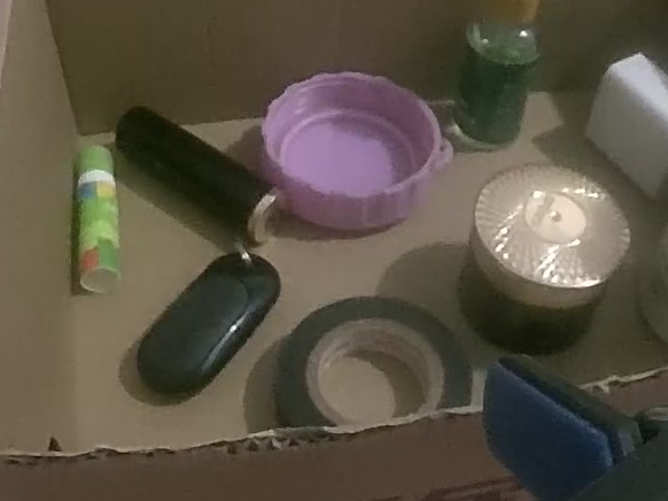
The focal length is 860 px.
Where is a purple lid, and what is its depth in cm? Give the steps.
Pixel: (354, 167)
Opposite edges: (272, 100), (421, 202)
Size in pixels = √((421 − 272)² + (202 − 100)²) = 181 px
True size ≈ 7.4 cm
Depth = focal length × true size / size in pixels = 860 × 7.4 / 181 = 35.2 cm
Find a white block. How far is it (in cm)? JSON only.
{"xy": [646, 126], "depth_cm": 32.0}
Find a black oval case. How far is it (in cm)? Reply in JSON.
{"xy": [210, 328], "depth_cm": 28.7}
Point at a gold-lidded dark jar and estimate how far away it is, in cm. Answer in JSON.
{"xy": [549, 259], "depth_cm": 26.4}
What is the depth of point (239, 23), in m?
0.34
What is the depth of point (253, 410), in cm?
27.7
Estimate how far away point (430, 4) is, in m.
0.35
